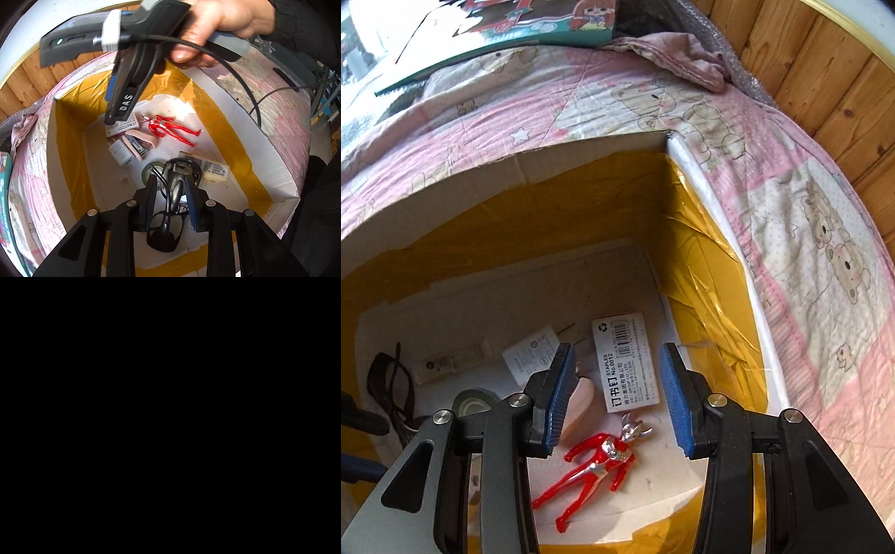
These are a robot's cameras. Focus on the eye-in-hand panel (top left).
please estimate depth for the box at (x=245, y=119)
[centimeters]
It's roughly 13.0 centimeters from the lens.

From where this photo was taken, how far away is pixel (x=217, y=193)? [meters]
0.201 meters or so.

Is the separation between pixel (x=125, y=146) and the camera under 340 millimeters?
Yes.

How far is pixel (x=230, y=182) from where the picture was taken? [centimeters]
21.0 centimeters or so.

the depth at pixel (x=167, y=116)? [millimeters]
270 millimeters from the camera.

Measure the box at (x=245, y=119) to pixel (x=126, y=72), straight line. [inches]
Approximately 5.1 inches.

